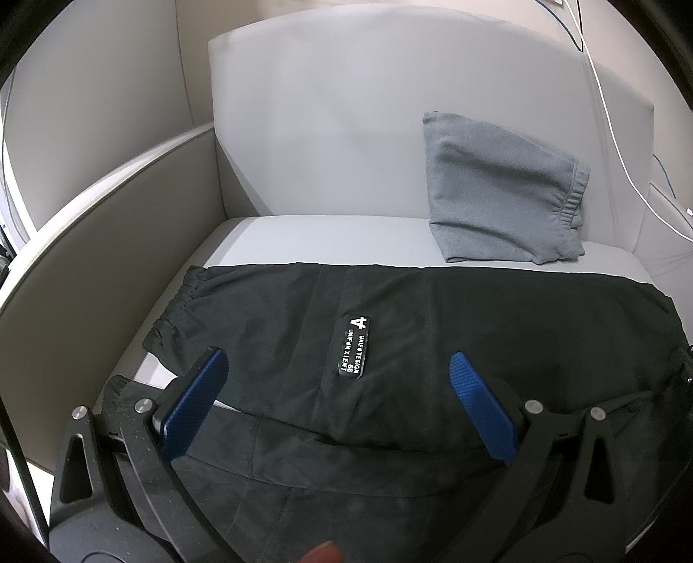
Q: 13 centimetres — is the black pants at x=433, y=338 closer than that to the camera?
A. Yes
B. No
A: B. No
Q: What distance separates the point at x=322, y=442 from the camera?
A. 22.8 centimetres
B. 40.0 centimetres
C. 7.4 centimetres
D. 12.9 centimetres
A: A. 22.8 centimetres
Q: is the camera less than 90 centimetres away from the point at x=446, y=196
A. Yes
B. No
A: A. Yes
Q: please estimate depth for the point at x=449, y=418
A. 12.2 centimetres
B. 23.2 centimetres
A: B. 23.2 centimetres
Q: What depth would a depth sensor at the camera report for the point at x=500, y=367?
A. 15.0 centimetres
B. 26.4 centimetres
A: B. 26.4 centimetres
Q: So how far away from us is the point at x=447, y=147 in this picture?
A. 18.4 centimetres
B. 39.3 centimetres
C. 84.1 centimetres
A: B. 39.3 centimetres
